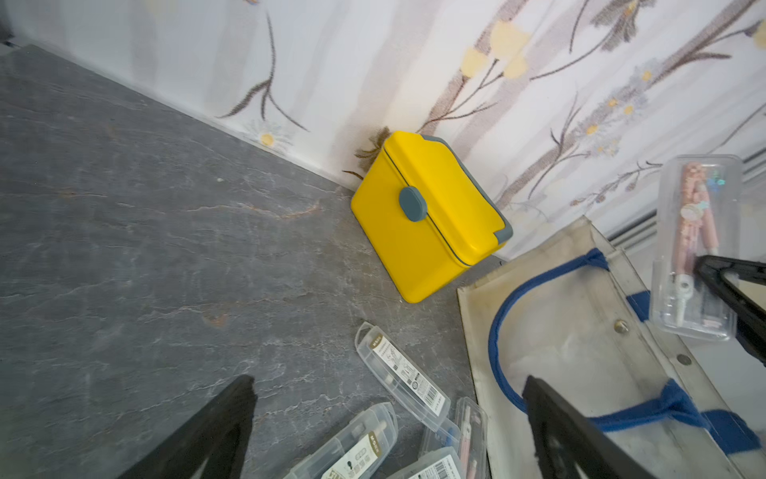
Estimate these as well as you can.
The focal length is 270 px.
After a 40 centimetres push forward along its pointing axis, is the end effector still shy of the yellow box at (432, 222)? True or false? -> False.
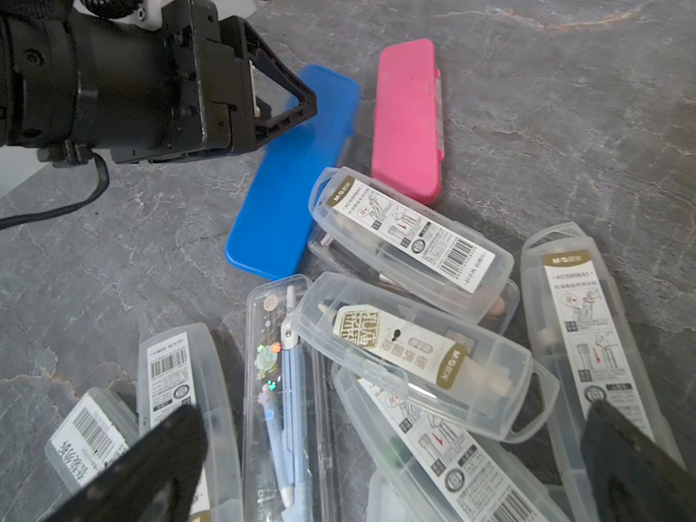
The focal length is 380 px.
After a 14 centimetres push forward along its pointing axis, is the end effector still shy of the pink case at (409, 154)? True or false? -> True.
